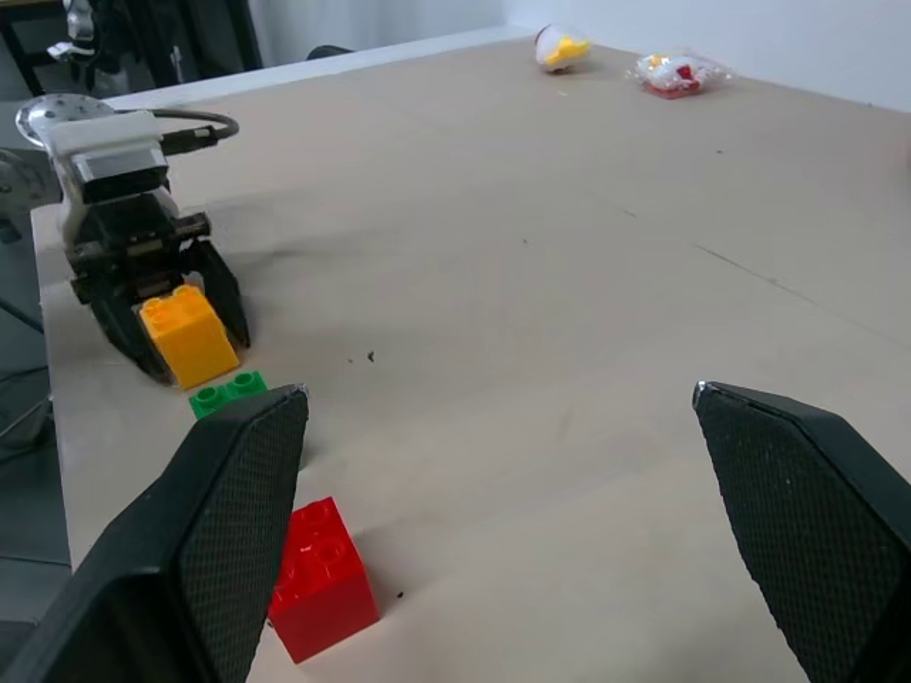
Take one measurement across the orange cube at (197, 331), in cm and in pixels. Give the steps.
Physical size ≈ 3.1 cm
Edges: (158, 349), (220, 321)
Apparent size = √((220 - 158)² + (349 - 321)²) = 68 px
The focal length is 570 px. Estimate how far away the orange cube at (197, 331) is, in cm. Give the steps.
Distance = focal length · physical size / apparent size = 570 · 3.1 / 68 = 26.0 cm
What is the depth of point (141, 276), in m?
0.319
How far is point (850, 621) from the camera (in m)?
0.063
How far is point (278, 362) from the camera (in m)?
0.303
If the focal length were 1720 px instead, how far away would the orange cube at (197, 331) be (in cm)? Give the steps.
Distance = focal length · physical size / apparent size = 1720 · 3.1 / 68 = 78.4 cm
